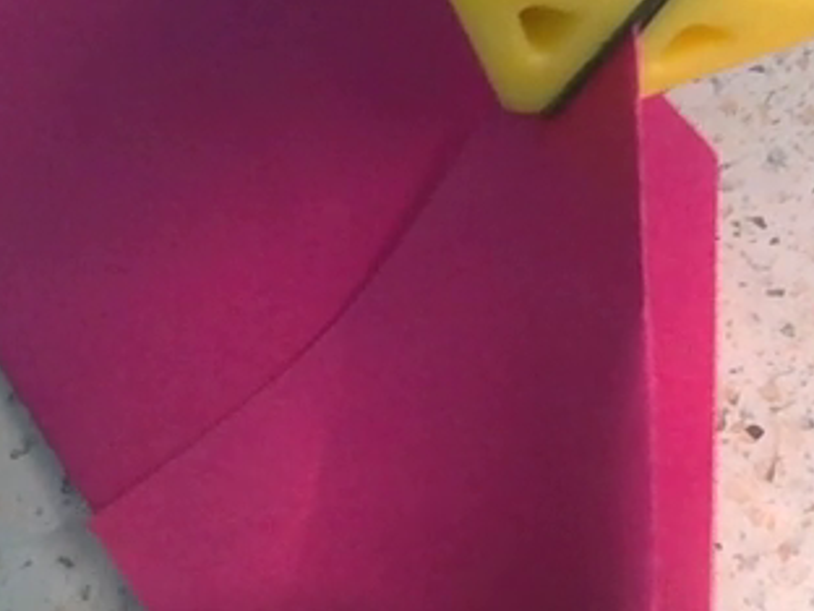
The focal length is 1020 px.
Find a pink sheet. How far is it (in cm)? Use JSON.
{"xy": [358, 338], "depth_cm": 12.0}
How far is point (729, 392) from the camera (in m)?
0.13
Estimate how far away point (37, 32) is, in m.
0.13
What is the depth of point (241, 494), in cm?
11.5
